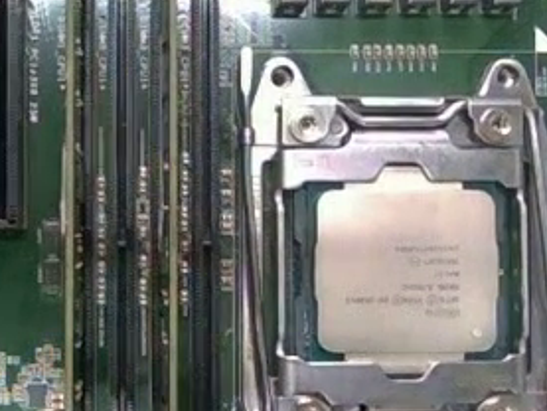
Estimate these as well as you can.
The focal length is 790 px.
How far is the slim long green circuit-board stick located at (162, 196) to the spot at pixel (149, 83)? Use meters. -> 0.028
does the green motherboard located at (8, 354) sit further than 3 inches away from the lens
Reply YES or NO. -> YES
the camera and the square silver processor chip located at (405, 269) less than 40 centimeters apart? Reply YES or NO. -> YES
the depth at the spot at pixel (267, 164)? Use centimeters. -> 19.2
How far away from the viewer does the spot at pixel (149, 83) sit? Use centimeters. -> 18.9
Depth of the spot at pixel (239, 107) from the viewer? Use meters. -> 0.192
